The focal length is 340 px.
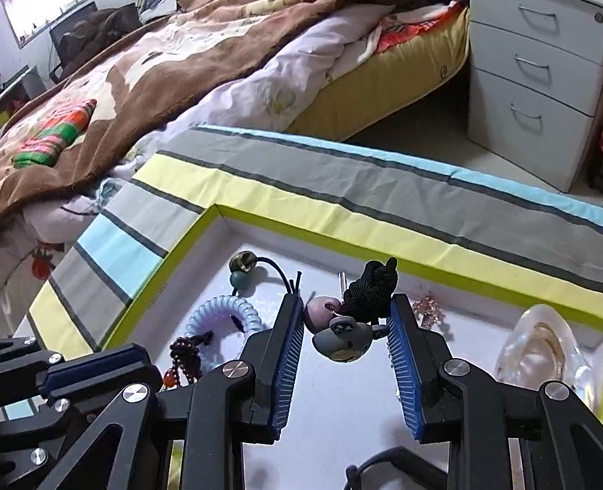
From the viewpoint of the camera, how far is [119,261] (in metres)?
0.285

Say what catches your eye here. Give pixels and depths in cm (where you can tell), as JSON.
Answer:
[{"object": "purple coil hair tie", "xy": [219, 313]}, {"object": "black bow", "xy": [371, 290], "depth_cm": 11.3}]

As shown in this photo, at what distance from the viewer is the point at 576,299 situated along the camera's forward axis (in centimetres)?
15.7

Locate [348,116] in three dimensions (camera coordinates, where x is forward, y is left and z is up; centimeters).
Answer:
(71.2, -10.0, 28.7)

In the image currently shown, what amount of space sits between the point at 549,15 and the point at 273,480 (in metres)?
0.882

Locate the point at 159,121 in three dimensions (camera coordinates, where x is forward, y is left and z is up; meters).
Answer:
(0.553, 0.267, 0.219)

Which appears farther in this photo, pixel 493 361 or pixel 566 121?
pixel 566 121

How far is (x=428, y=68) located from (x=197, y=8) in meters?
1.317

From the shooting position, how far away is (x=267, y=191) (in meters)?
0.284

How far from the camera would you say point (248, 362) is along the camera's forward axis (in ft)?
0.281

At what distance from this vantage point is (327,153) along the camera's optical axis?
0.294 meters

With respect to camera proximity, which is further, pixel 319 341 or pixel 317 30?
pixel 317 30

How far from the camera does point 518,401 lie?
63 millimetres

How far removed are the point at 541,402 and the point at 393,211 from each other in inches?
7.52

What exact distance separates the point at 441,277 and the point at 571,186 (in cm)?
90.0

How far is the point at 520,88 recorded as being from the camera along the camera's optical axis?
66.5 centimetres

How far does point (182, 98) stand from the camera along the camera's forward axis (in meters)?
0.585

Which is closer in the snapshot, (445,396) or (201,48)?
(445,396)
